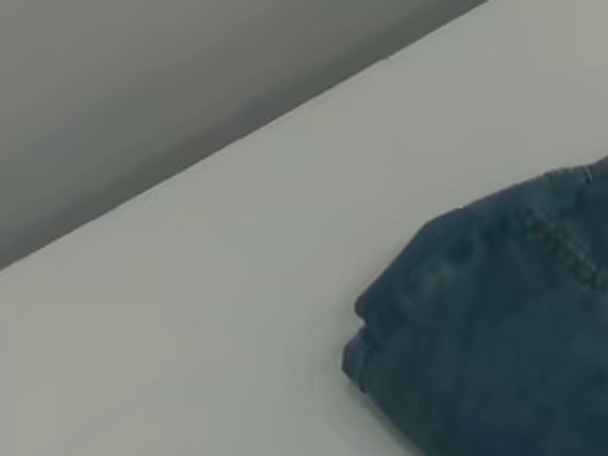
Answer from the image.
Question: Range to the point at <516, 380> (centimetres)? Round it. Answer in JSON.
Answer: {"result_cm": 66}

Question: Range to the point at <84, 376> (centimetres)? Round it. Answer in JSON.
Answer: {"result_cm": 74}

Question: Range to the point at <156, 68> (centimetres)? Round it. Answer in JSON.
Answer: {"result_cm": 85}

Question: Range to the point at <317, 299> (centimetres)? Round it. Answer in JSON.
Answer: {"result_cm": 74}

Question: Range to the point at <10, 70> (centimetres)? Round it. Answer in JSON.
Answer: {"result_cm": 80}

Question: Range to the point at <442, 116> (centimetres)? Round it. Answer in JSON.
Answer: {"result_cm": 80}

